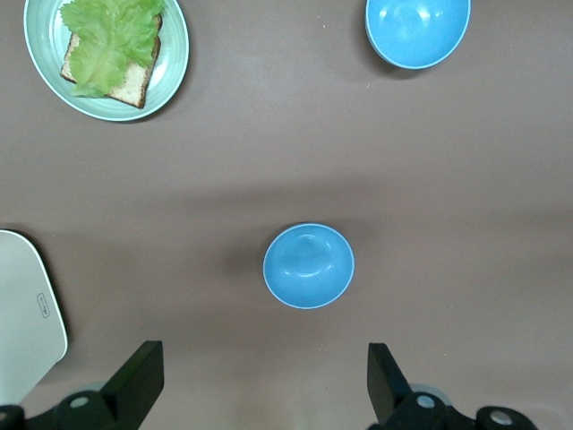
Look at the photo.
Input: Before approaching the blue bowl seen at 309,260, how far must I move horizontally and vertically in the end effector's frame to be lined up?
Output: Right 4.2 centimeters, then down 3.8 centimeters.
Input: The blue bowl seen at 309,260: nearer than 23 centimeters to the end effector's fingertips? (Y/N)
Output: N.
